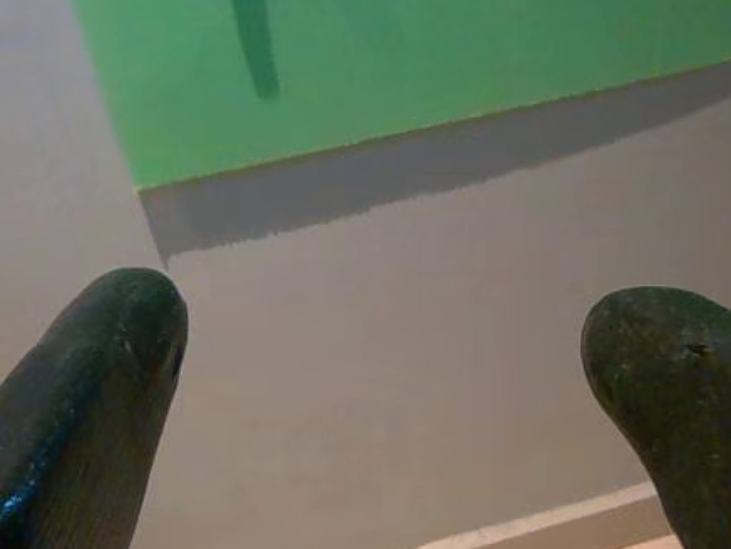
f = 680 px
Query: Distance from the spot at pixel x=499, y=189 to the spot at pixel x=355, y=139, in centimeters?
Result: Straight line: 13.7 cm.
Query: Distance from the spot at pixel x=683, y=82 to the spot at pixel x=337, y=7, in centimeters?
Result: Straight line: 29.5 cm.
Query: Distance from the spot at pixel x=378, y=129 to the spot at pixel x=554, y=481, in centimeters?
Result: Straight line: 51.6 cm.
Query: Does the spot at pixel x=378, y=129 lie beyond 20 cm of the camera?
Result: Yes
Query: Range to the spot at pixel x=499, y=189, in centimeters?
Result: It's about 55.4 cm away.
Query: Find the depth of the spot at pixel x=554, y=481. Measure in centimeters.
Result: Approximately 80.5 cm.
